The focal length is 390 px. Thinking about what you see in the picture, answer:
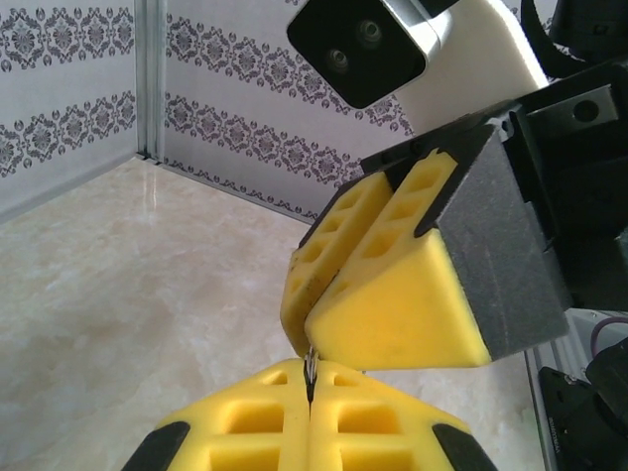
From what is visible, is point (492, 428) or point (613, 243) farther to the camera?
point (492, 428)

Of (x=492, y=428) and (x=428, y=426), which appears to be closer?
(x=428, y=426)

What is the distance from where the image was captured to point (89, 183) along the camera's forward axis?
0.614 m

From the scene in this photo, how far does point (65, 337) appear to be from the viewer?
0.391 m

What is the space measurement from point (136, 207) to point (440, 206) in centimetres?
59.0

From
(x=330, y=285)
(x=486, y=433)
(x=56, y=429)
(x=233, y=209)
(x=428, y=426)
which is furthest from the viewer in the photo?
(x=233, y=209)

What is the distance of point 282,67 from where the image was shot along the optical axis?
2.106 feet

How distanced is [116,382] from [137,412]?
39mm

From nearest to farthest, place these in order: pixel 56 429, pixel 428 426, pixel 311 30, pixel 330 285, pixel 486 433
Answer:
pixel 428 426 → pixel 330 285 → pixel 311 30 → pixel 56 429 → pixel 486 433

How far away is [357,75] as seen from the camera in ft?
0.437

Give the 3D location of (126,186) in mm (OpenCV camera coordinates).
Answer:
(-308, -80, 633)

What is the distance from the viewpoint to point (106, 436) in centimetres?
32.7

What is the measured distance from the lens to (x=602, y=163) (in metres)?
0.106

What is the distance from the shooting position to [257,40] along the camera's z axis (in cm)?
63.2

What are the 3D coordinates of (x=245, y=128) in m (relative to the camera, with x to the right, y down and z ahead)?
(-0.126, -0.197, 0.717)

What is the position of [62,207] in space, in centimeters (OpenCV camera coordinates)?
(-36.3, -4.0, 55.2)

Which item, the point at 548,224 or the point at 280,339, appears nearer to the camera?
the point at 548,224

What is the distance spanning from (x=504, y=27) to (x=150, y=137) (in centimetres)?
75.9

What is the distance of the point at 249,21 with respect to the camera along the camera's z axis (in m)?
0.622

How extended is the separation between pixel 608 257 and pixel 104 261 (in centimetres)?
51.7

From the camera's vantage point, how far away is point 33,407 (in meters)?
0.331

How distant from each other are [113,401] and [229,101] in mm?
526

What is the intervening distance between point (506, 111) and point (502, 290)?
0.174ft
